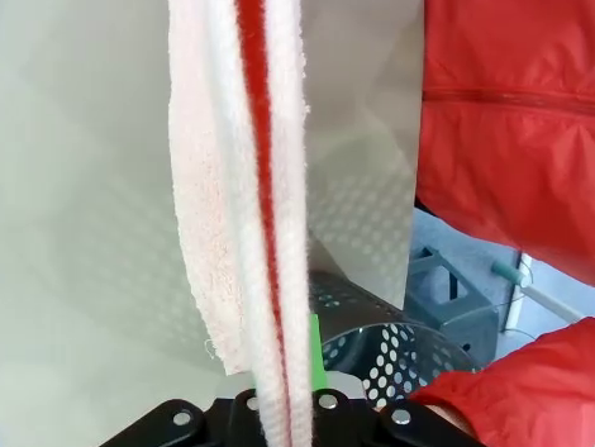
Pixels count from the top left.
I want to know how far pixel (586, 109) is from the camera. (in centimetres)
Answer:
Around 33.8 cm
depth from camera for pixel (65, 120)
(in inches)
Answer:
Around 17.0 in
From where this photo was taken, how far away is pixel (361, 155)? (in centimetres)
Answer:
Around 54.4 cm
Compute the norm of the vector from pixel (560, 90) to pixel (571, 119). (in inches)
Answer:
Around 1.2 in
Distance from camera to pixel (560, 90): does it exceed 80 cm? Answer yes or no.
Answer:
No
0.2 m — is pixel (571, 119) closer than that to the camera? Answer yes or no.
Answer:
No
